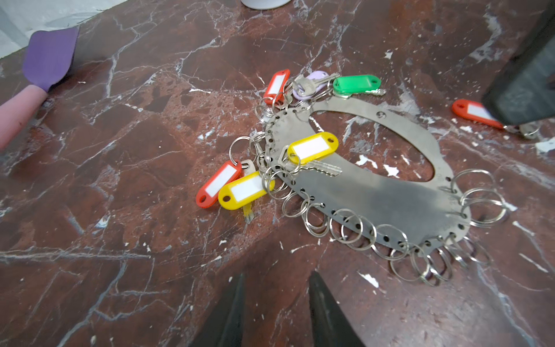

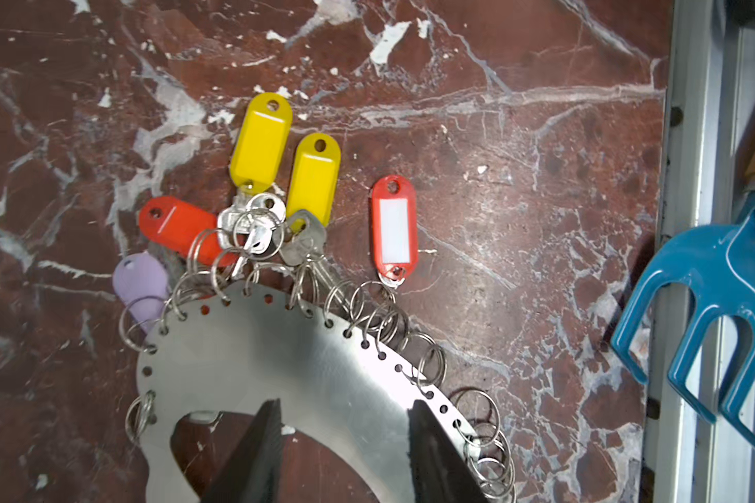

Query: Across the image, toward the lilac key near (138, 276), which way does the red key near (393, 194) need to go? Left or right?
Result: Left.
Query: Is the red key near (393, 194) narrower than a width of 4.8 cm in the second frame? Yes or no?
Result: Yes.
